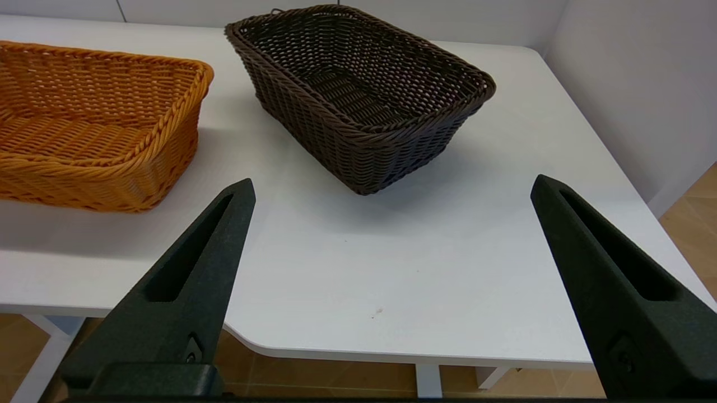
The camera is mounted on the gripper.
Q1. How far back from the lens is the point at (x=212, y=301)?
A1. 8.9 cm

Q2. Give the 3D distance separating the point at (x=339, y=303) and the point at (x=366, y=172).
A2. 12.7 cm

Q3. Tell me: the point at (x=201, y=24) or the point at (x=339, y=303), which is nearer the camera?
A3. the point at (x=339, y=303)

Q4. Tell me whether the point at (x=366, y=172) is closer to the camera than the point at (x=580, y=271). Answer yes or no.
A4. no

